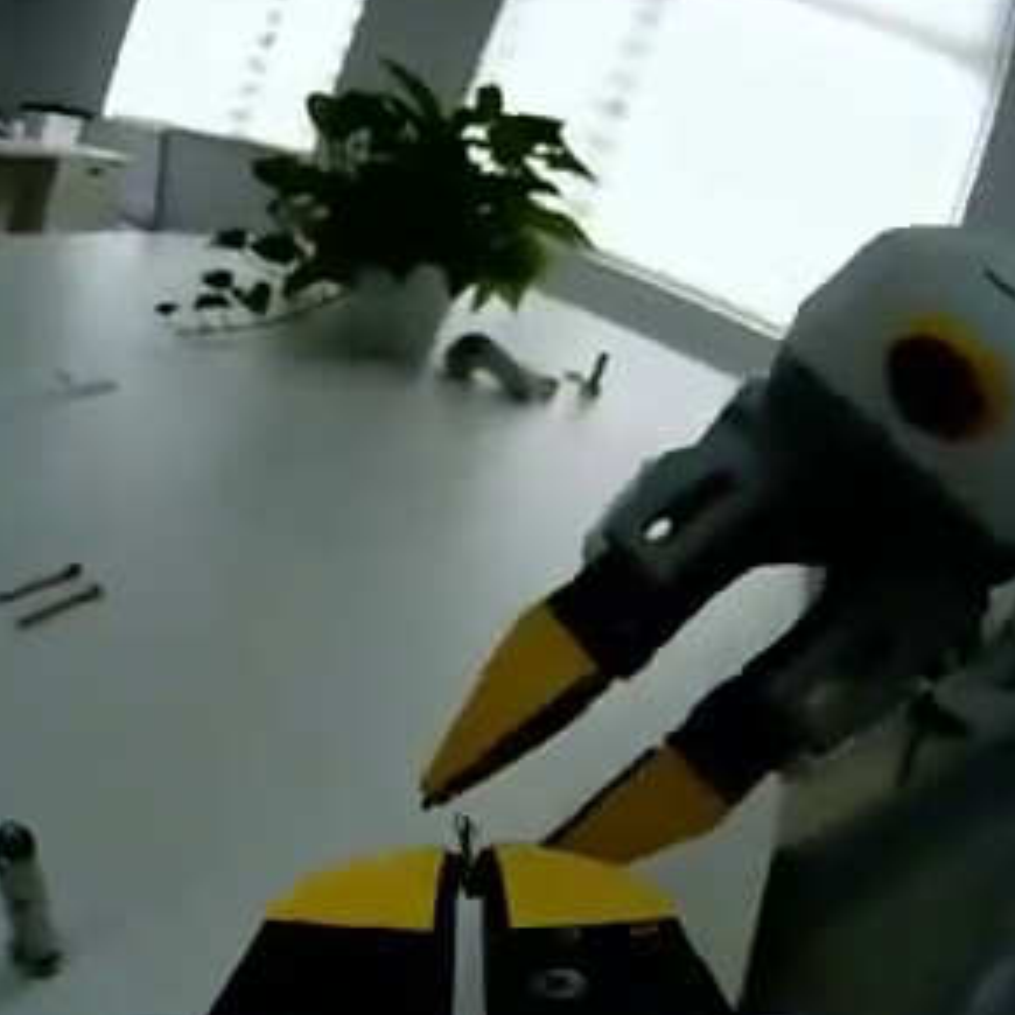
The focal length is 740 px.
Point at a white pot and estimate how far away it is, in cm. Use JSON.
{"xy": [386, 316], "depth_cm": 88.8}
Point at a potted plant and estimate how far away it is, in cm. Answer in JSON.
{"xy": [418, 208], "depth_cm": 82.0}
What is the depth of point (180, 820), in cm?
24.9
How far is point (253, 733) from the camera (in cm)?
30.3
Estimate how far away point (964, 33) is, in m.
1.633
